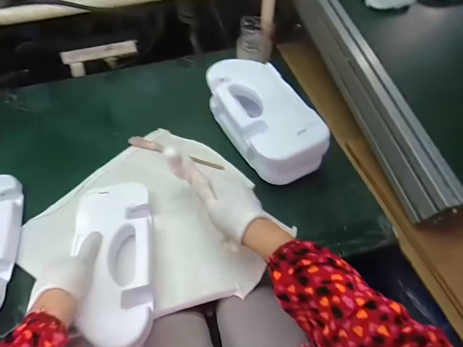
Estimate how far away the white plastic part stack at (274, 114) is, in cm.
54.8
